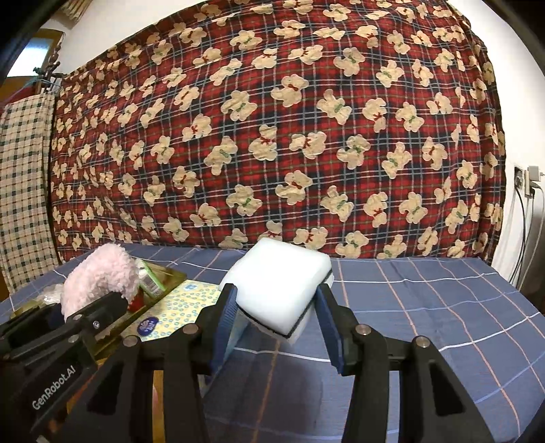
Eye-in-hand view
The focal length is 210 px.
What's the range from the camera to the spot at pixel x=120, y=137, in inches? 16.7
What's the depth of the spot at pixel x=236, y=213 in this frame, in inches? 18.0
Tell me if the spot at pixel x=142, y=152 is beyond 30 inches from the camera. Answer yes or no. No
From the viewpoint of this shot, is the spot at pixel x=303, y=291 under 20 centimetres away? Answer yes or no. Yes
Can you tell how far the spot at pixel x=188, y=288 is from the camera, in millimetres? 234
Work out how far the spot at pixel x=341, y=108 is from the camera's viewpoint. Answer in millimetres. 360
